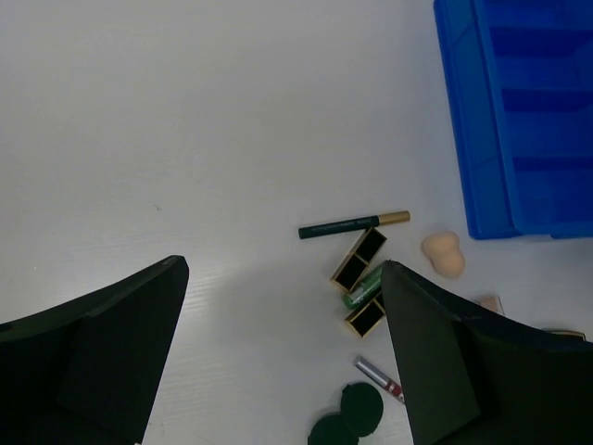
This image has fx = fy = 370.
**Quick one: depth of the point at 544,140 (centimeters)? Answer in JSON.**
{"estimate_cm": 47.9}

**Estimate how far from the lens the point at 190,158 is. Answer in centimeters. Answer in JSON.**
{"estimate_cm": 40.7}

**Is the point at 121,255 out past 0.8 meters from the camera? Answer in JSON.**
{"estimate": false}

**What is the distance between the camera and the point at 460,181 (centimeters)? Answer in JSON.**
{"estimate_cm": 45.2}

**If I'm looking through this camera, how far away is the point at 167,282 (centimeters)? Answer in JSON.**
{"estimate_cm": 12.5}

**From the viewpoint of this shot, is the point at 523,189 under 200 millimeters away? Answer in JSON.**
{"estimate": false}

